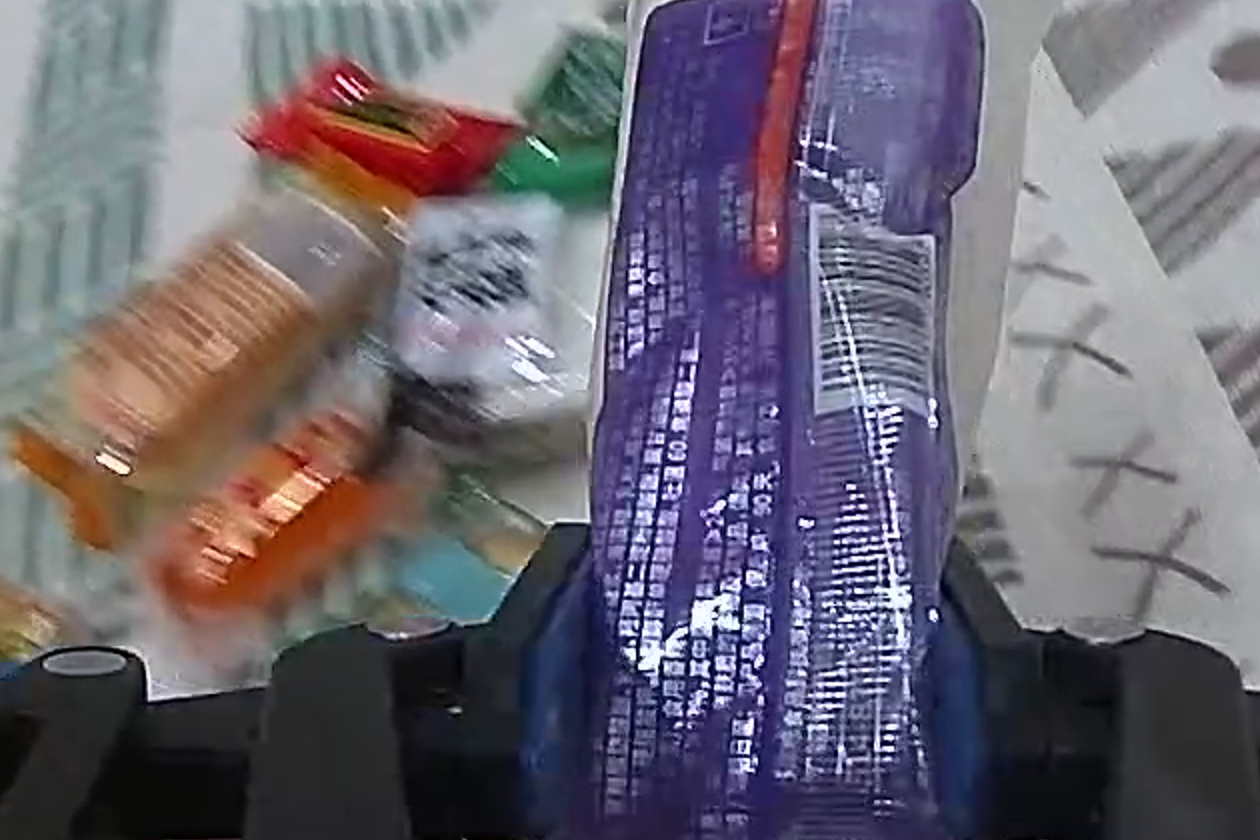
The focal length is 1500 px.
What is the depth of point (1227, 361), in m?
0.263
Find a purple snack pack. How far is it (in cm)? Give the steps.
Pixel: (783, 409)
Endpoints: (596, 419), (952, 433)
Size in pixels = sqrt((952 - 596)**2 + (433 - 419)**2) = 356 px
True size ~ 3.2 cm
Depth = focal length * true size / size in pixels = 1500 * 3.2 / 356 = 13.5 cm
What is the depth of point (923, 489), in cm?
12.7
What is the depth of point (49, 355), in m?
0.345
